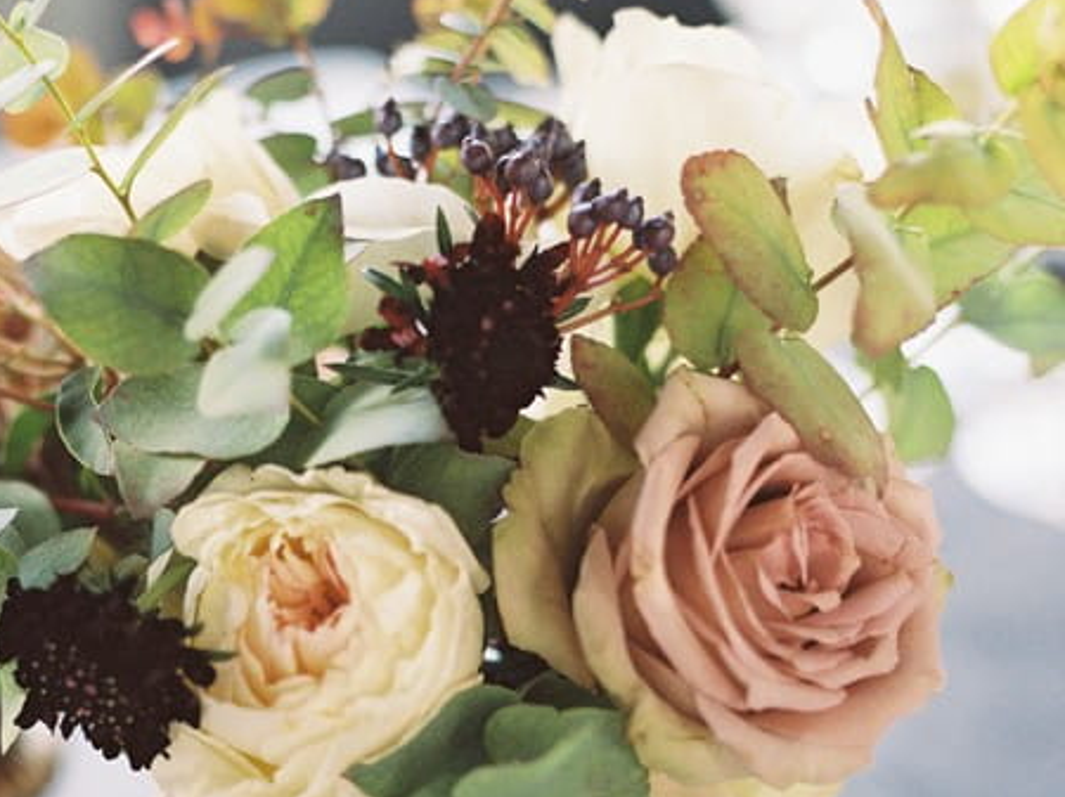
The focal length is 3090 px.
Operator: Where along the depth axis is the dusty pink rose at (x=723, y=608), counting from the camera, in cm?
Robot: It's 47.1 cm away.
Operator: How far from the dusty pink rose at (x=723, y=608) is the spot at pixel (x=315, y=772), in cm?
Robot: roughly 6.8 cm
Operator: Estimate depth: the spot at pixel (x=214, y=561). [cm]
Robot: It's roughly 48.3 cm from the lens.
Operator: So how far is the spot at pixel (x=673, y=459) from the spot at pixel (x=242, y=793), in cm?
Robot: That's roughly 8.5 cm.
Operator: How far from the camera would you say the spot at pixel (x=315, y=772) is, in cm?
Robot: Maybe 48.0 cm.
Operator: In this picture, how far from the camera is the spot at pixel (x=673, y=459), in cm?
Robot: Roughly 47.7 cm.
